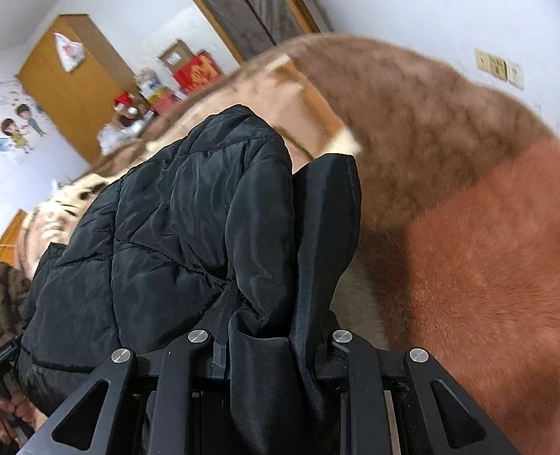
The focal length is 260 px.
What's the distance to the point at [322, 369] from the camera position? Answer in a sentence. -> Along the camera's viewing axis, the point at [322, 369] is 7.0 cm out.
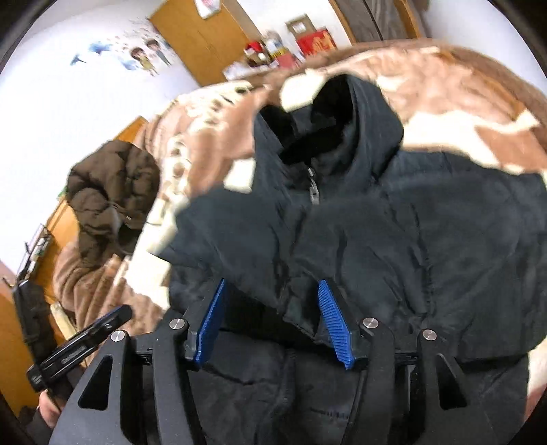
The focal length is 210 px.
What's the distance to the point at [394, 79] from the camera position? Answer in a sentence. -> Along the camera's viewing axis, the point at [394, 79] is 40.7 cm out.
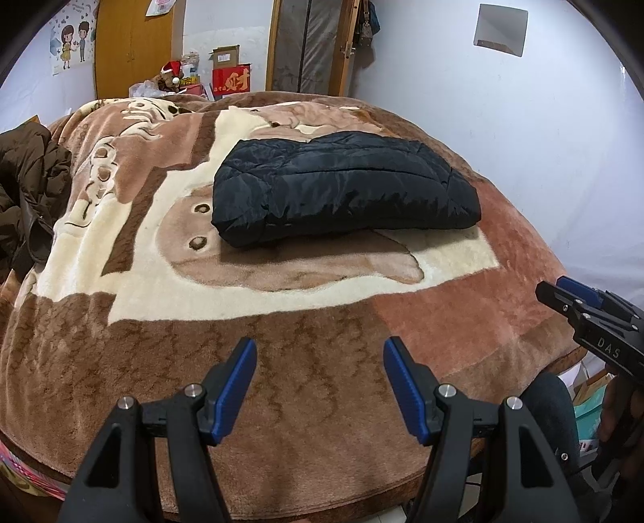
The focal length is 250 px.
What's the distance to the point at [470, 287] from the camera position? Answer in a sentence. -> Along the camera's viewing axis, the point at [470, 287] is 37.0 cm out.
